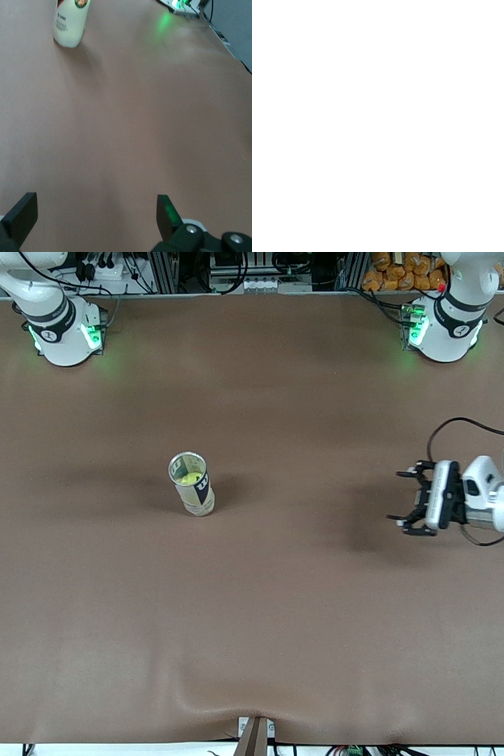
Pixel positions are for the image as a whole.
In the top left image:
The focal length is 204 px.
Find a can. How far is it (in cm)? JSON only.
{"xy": [68, 23], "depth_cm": 44.1}
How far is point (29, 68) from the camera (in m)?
0.423
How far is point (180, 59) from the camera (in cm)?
63.6
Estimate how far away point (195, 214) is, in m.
0.348
